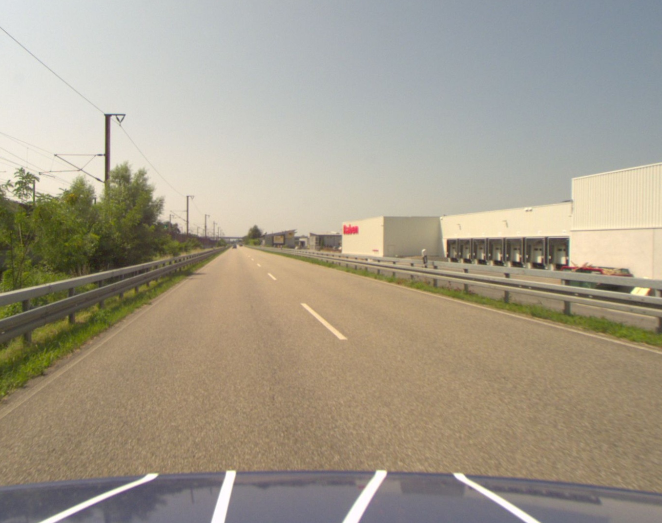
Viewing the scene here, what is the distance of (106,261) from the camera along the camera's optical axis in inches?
683

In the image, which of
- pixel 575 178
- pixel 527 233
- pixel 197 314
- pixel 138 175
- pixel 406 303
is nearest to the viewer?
pixel 197 314

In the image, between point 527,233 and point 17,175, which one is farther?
point 527,233

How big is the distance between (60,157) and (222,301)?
27523 millimetres

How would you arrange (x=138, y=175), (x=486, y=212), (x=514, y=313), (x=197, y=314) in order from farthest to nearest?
1. (x=486, y=212)
2. (x=138, y=175)
3. (x=514, y=313)
4. (x=197, y=314)

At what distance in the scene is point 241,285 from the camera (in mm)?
16975

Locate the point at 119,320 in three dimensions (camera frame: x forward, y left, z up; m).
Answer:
(8.59, 4.47, -1.26)

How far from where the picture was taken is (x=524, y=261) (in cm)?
6988

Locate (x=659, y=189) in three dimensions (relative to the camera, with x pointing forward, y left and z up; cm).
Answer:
(3361, -1988, 462)

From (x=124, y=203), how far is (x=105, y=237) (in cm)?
416

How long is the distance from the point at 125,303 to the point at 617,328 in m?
19.7

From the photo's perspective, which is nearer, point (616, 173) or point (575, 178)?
point (616, 173)

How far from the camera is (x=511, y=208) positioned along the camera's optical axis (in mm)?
72531

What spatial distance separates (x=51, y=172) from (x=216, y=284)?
23.6m

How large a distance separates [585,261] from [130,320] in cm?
3730

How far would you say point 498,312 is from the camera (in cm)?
1114

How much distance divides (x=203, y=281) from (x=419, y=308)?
1088 centimetres

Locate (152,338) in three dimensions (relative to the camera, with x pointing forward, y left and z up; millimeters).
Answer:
(7604, 3304, -1408)

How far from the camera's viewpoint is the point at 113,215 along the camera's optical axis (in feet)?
65.4

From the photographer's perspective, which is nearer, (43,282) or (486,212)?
(43,282)

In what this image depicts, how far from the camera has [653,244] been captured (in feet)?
111

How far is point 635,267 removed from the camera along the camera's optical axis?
3515cm

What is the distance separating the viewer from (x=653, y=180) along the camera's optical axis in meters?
33.9
